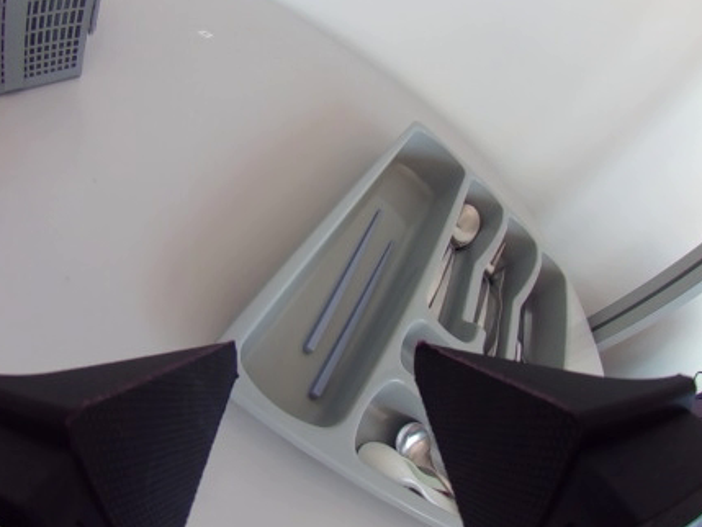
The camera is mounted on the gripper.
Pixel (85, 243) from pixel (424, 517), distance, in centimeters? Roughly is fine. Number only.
28
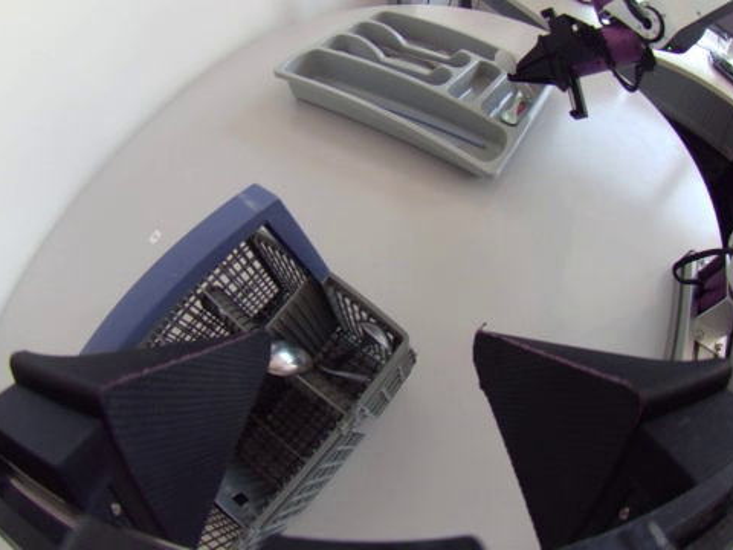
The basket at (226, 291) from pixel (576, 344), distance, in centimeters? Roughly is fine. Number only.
32
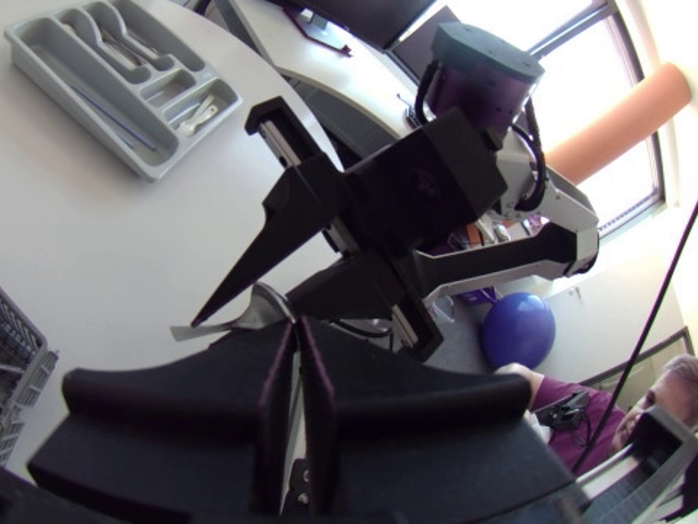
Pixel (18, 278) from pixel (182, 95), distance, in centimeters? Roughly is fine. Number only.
35
